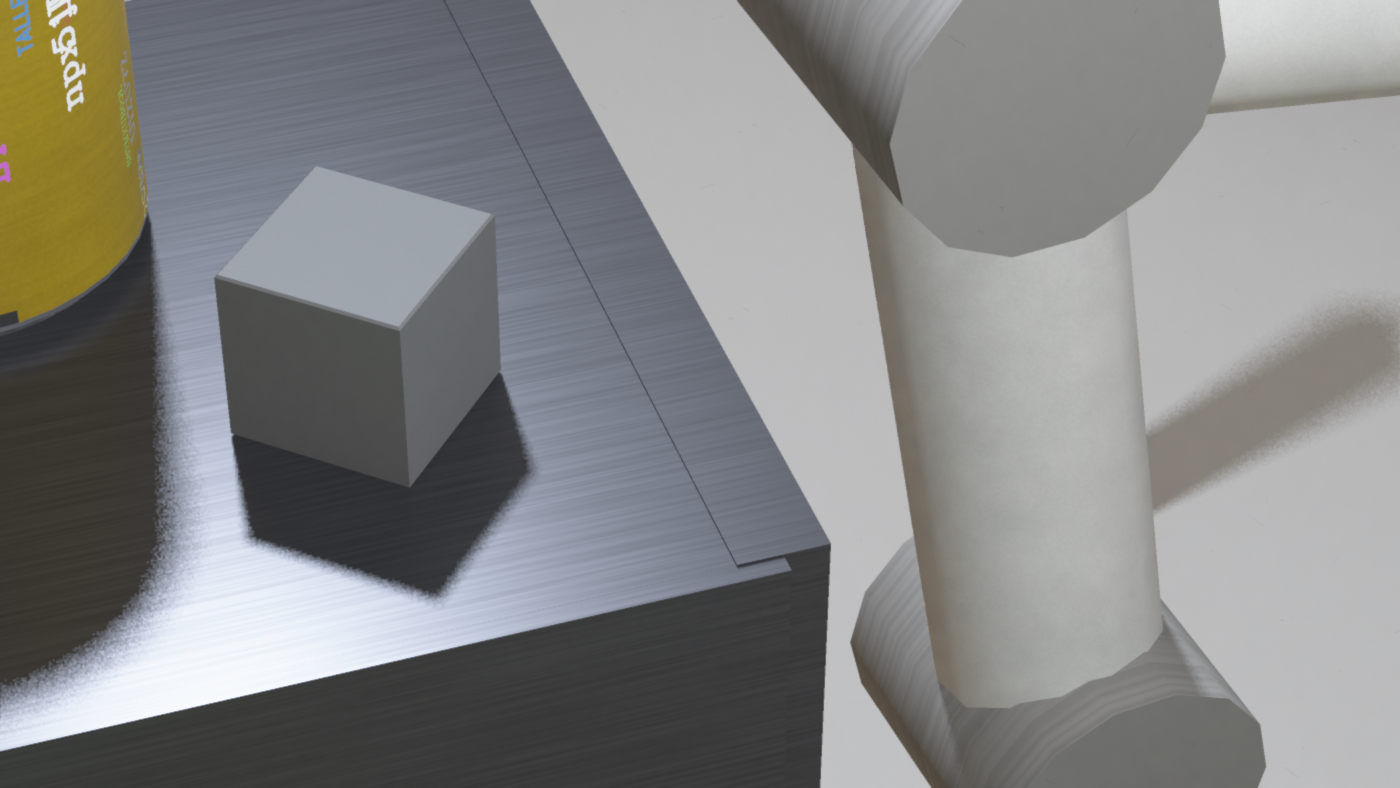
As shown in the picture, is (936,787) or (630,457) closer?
(630,457)

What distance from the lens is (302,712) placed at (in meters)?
0.520

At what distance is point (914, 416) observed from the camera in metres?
0.859

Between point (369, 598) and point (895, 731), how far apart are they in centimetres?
46.7

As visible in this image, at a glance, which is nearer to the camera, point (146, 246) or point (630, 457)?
point (630, 457)

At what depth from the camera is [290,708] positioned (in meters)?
0.519

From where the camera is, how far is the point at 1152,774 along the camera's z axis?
3.038 ft

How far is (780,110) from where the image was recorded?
2621 mm

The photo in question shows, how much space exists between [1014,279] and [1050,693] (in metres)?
0.154

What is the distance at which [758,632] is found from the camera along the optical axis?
0.543m

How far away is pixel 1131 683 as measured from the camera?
35.91 inches

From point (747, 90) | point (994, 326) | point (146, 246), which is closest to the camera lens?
point (146, 246)

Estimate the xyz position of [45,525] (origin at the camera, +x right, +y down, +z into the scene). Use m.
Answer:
(-0.107, 0.022, 0.544)

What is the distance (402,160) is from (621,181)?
0.137 feet

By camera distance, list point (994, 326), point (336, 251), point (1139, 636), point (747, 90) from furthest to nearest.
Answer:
1. point (747, 90)
2. point (1139, 636)
3. point (994, 326)
4. point (336, 251)

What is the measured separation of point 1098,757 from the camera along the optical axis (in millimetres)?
911

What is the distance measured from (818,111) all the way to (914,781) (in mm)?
728

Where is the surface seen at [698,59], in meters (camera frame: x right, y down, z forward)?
(-0.001, -0.269, 2.675)

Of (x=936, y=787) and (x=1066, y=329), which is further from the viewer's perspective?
(x=936, y=787)

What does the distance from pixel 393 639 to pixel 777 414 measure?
1.812m

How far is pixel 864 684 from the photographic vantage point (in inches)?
39.14

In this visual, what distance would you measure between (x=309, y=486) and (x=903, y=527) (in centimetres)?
170.3

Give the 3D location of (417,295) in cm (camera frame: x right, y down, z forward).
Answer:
(-4.6, -1.6, 53.6)
